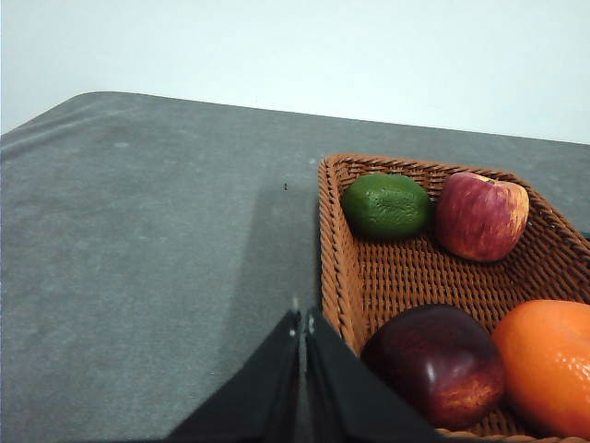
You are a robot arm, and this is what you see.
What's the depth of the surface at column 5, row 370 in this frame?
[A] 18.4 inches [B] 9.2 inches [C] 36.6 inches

B

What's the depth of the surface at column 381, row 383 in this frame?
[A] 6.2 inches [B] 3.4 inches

B

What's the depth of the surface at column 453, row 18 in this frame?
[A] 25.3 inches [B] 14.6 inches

A

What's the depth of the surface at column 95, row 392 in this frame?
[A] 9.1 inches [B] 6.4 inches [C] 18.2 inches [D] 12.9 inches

A

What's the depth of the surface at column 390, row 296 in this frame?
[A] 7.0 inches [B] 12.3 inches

B

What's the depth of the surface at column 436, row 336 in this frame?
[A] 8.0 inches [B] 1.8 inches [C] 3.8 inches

A

